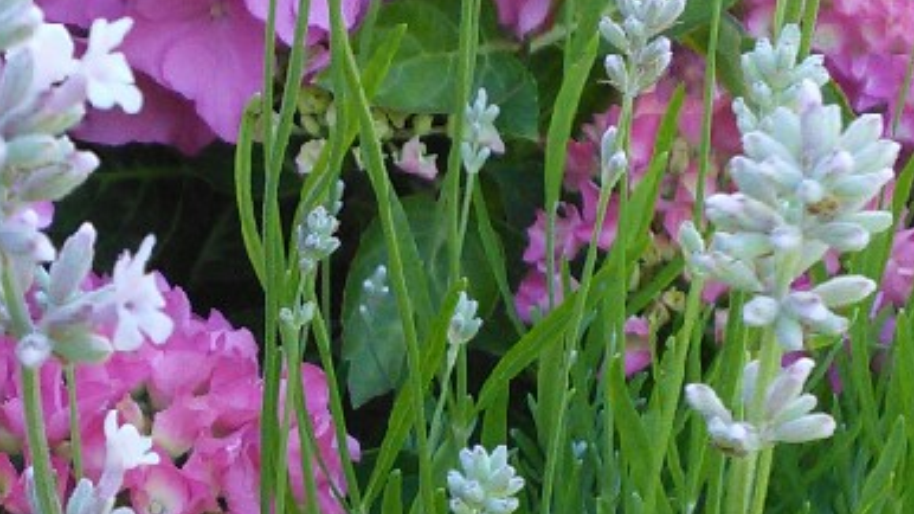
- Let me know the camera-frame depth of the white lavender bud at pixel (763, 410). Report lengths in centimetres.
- 46.9 centimetres
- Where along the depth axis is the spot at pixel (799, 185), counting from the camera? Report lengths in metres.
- 0.453 metres
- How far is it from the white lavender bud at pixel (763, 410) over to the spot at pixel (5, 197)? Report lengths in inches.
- 4.2 inches
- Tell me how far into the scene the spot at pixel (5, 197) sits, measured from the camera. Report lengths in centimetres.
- 45.8 centimetres
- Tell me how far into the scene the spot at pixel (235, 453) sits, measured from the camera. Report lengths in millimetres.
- 686 millimetres
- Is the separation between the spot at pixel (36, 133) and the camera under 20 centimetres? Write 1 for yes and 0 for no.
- 0
